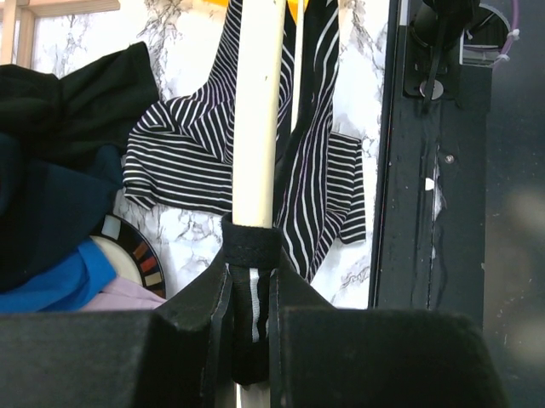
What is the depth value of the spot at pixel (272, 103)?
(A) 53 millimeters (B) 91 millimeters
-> B
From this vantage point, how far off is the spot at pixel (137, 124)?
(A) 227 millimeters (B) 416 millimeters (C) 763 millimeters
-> B
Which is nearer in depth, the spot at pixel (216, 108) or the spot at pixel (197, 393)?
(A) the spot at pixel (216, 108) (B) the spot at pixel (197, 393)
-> B
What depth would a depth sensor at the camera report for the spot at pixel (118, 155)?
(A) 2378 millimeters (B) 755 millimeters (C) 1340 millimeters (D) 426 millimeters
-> D
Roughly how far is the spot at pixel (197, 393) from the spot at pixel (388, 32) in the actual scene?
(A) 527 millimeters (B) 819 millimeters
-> A
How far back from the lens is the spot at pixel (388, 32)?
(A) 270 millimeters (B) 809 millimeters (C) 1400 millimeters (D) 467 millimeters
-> D
